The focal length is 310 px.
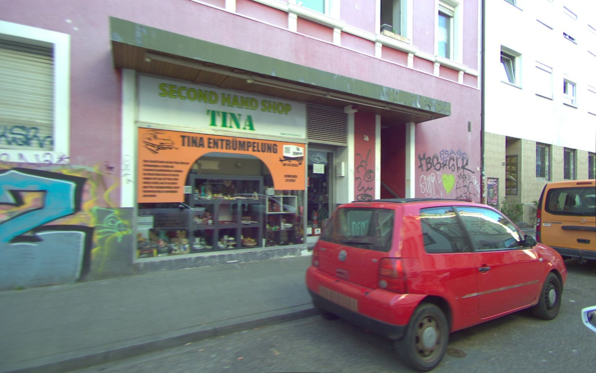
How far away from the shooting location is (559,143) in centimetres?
1317

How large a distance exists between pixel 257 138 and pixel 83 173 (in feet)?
9.50

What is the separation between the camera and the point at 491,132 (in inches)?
409

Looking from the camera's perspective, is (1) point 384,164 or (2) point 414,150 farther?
(1) point 384,164

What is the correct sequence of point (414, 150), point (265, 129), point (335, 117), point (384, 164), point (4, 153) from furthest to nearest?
point (384, 164)
point (414, 150)
point (335, 117)
point (265, 129)
point (4, 153)

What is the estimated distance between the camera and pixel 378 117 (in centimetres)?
779

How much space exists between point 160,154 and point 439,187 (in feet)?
24.3

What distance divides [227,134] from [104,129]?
6.35ft

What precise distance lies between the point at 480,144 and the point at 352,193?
5.52 m

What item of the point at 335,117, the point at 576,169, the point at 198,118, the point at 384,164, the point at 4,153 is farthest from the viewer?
the point at 576,169

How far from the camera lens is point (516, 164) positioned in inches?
449

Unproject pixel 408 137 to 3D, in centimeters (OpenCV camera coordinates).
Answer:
(291, -133, 819)

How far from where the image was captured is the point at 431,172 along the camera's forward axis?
8.64 metres

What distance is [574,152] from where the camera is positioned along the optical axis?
546 inches

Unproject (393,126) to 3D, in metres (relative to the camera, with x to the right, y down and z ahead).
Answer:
(2.64, -1.69, 8.64)

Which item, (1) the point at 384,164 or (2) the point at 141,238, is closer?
(2) the point at 141,238

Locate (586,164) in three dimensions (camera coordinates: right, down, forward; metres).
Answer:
(14.19, -1.17, 15.17)

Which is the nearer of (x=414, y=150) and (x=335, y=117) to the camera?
(x=335, y=117)

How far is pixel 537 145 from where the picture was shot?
1258 cm

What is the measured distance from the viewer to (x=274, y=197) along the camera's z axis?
21.8 ft

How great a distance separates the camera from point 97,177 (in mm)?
4699

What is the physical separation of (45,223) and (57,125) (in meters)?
1.37

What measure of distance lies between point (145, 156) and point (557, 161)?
15.7 m
